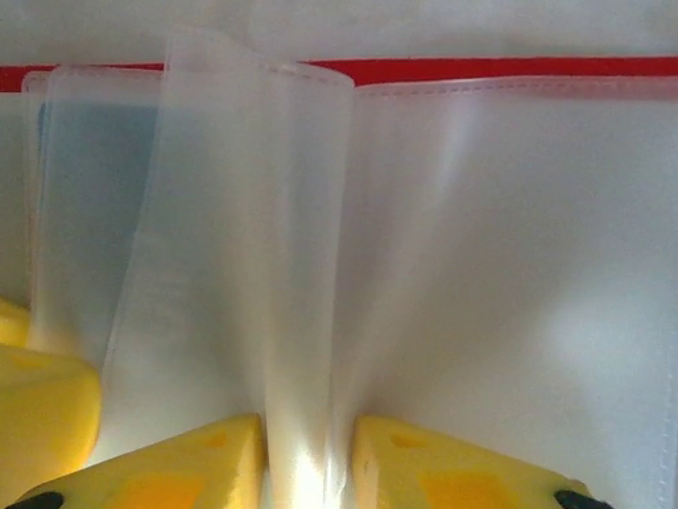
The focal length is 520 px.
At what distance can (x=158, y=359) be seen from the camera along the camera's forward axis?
0.089 metres

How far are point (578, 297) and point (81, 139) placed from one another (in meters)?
0.086

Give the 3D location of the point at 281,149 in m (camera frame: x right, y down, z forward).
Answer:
(-0.009, -0.016, 0.079)

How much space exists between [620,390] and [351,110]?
2.35 inches

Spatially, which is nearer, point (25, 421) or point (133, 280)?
point (25, 421)

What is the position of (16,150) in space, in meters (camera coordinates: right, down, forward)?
(-0.061, -0.019, 0.093)

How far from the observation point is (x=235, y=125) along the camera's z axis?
3.21 inches

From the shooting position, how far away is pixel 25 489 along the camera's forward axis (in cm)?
7.0

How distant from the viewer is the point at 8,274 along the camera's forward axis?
98mm

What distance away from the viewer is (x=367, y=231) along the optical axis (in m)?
0.081

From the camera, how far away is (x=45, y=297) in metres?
0.093

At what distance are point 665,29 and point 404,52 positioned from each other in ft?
0.121

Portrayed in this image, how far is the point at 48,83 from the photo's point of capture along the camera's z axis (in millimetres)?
89

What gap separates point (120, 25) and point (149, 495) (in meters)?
0.080

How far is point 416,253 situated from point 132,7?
0.068 meters

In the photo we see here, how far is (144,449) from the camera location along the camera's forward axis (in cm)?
7.4

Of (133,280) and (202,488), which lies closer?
(202,488)

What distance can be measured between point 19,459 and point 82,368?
2.1 cm

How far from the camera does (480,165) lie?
0.079 metres

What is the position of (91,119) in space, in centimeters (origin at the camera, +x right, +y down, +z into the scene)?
(-4.3, -2.3, 8.7)
